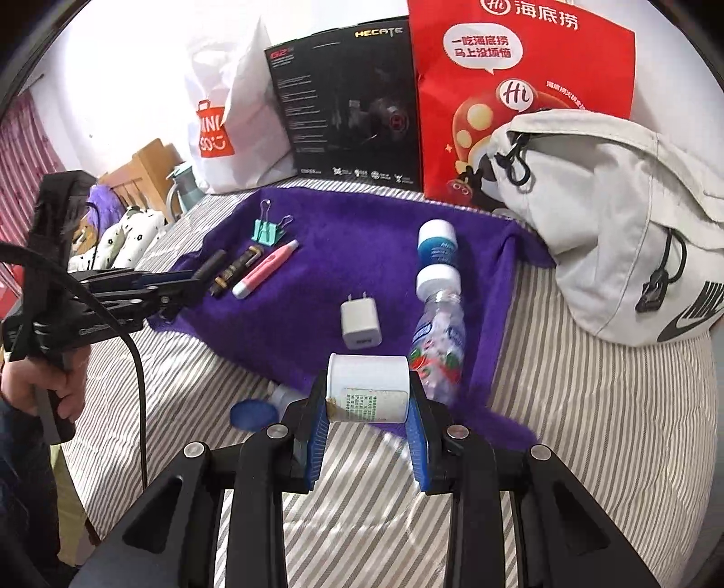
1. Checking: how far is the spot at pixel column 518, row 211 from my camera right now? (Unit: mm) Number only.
193
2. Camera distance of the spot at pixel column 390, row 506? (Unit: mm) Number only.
148
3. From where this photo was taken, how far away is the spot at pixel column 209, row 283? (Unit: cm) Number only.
20.5
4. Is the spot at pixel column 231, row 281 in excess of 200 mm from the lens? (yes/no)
Yes.
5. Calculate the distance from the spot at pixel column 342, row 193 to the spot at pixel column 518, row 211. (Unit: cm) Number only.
19.2
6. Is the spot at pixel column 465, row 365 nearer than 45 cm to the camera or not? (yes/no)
Yes.
